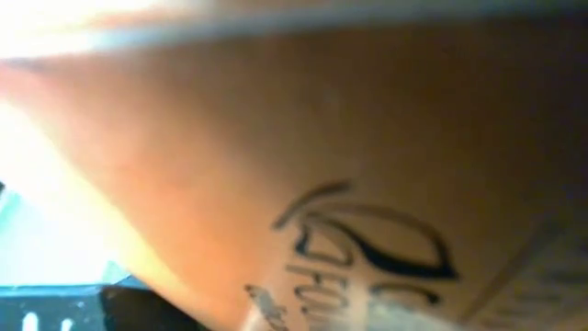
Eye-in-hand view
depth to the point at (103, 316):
3.6 cm
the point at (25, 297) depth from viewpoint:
3.4 cm
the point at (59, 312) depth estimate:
3.5 cm
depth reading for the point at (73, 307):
3.5 cm
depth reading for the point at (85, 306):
3.5 cm
